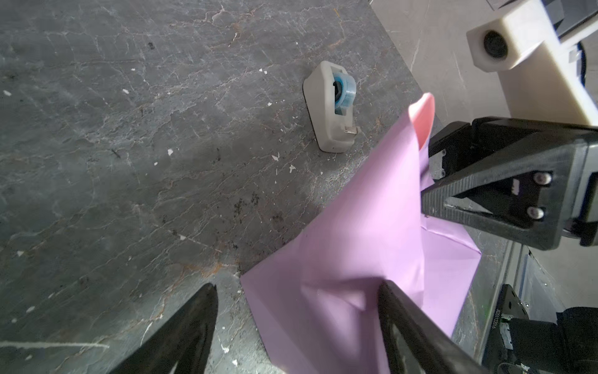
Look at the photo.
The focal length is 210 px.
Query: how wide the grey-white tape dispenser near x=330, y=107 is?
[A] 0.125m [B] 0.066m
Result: B
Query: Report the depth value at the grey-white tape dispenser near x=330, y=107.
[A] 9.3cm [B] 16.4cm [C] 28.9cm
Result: C
